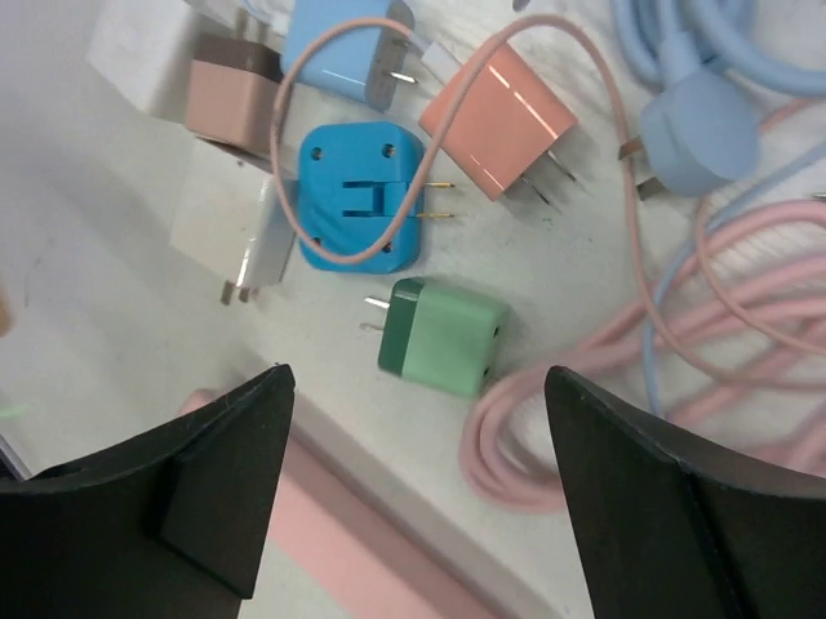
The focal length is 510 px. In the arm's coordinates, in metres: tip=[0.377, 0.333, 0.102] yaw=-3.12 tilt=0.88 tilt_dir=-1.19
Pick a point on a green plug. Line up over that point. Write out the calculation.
Green plug: at (443, 329)
Spot straight below the gripper: (472, 354)
Gap right in the image ≈ -0.012 m
Gap up in the image ≈ 0.009 m
Image right, in the arm's axes = (cos(yaw), sin(yaw)) = (cos(-3.12), sin(-3.12)) = (-1.000, -0.022)
Image up, in the arm's axes = (-sin(yaw), cos(yaw)) = (0.022, -1.000)
Move = gap right × image right + gap up × image up = -0.012 × (-1.000, -0.022) + 0.009 × (0.022, -1.000) = (0.012, -0.009) m
Target = tip + move = (0.377, 0.333) + (0.012, -0.009) = (0.389, 0.324) m
Length of the move = √(0.012² + (-0.009)²) = 0.015 m
Lined up before the move (within 0.02 m)? 0.015 < 0.02, so yes
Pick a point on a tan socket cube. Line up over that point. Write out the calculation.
Tan socket cube: at (236, 74)
Spot straight below the gripper: (472, 354)
Gap right in the image ≈ -0.106 m
Gap up in the image ≈ 0.119 m
Image right, in the arm's axes = (cos(yaw), sin(yaw)) = (cos(-3.12), sin(-3.12)) = (-1.000, -0.022)
Image up, in the arm's axes = (-sin(yaw), cos(yaw)) = (0.022, -1.000)
Move = gap right × image right + gap up × image up = -0.106 × (-1.000, -0.022) + 0.119 × (0.022, -1.000) = (0.109, -0.117) m
Target = tip + move = (0.377, 0.333) + (0.109, -0.117) = (0.486, 0.216) m
Length of the move = √(0.109² + (-0.117)²) = 0.160 m
Lined up before the move (within 0.02 m)? 0.160 ≥ 0.02, so no
